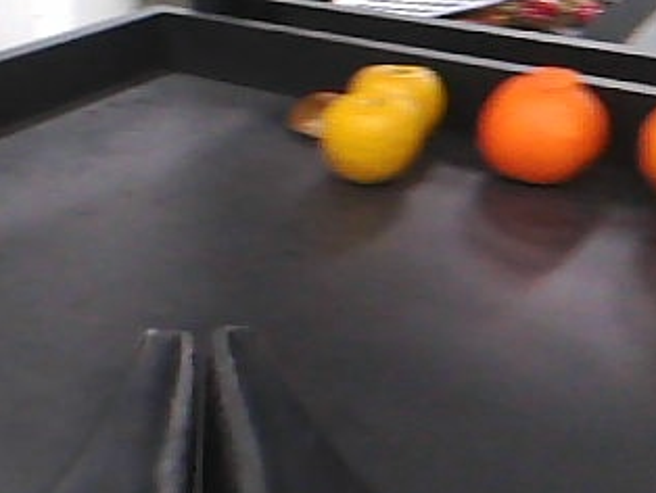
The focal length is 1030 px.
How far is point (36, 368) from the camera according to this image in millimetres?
621

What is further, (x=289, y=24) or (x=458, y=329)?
(x=289, y=24)

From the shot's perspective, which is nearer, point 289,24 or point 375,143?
point 375,143

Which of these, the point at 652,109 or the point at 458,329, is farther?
the point at 652,109

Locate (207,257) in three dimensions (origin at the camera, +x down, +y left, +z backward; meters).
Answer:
(0.009, 0.089, -0.762)

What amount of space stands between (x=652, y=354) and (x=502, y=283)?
0.370 ft

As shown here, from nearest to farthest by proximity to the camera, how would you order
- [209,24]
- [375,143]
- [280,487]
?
[280,487] < [375,143] < [209,24]

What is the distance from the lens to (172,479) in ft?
0.284

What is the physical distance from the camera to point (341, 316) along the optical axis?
0.700 meters

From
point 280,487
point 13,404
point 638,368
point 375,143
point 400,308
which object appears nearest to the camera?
point 280,487

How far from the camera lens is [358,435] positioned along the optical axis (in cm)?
58.8

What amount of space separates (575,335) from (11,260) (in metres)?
0.392

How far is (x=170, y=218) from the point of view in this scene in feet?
2.687

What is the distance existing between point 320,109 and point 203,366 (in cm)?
92.1

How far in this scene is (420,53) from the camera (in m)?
1.017

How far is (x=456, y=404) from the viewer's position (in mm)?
620

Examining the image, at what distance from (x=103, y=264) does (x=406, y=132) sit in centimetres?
29.1

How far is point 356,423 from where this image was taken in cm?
59.8

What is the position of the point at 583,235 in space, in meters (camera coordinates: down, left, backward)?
(-0.010, -0.192, -0.827)

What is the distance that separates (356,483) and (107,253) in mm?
692

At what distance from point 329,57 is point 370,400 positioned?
52.7 cm

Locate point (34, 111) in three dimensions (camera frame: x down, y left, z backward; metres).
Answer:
(-0.133, 0.292, -1.000)

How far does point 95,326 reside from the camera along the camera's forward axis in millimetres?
667
